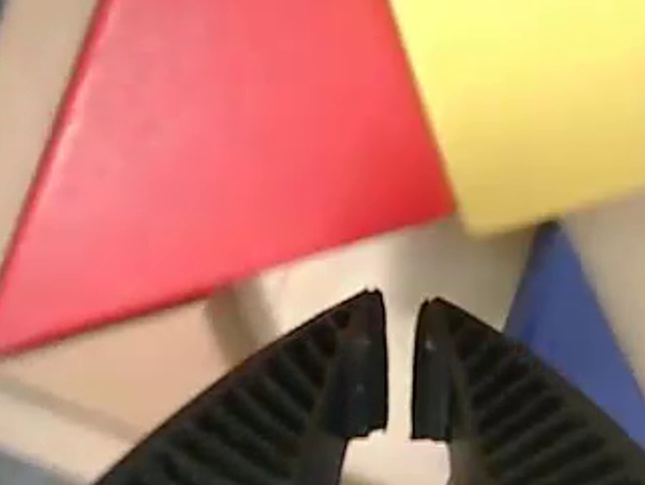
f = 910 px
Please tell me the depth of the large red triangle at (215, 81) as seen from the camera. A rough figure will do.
0.11 metres
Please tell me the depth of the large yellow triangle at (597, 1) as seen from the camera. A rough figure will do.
0.10 metres
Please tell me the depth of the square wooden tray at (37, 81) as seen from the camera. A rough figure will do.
0.12 metres
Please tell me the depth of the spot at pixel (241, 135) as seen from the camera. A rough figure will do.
0.12 metres
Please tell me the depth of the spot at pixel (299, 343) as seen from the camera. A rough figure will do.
0.11 metres
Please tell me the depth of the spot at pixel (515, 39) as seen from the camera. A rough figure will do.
0.11 metres
